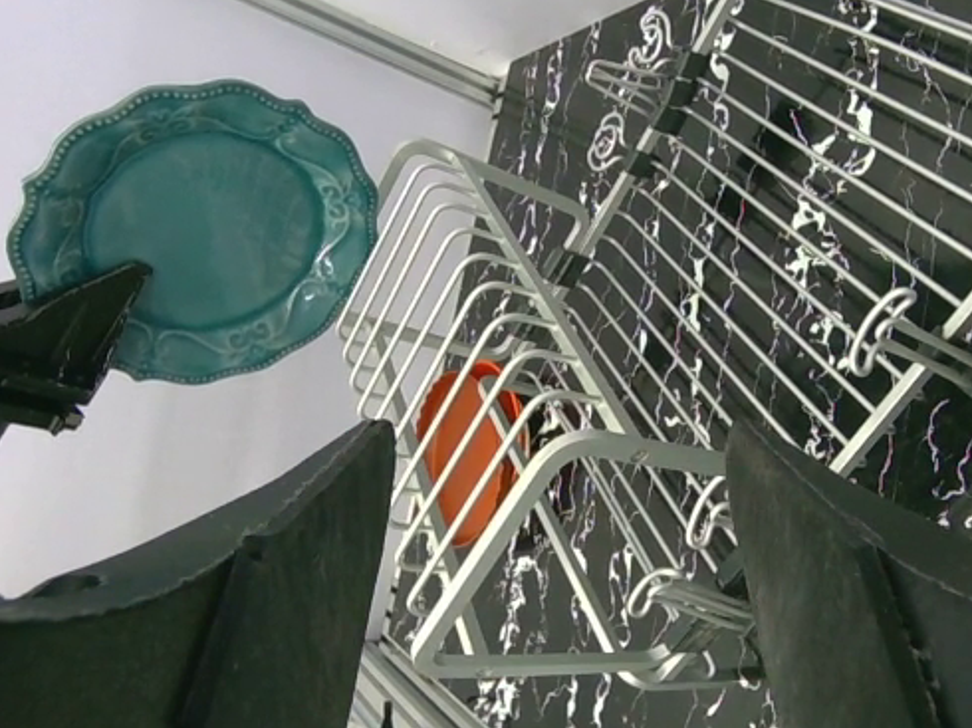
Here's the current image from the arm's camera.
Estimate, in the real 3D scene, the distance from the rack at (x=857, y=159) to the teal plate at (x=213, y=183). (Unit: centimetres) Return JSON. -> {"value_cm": 41.0}
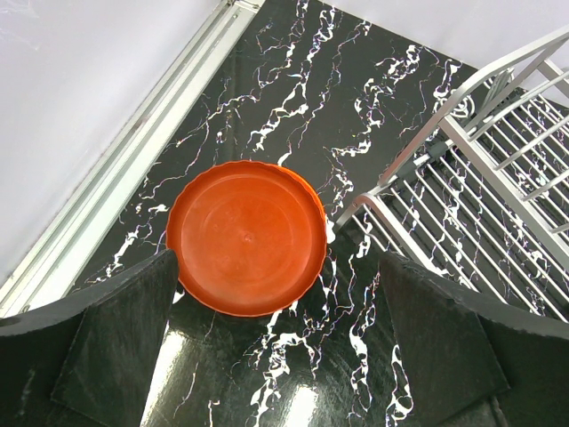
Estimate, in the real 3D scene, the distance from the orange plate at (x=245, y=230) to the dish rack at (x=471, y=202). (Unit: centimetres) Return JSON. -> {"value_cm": 33.1}
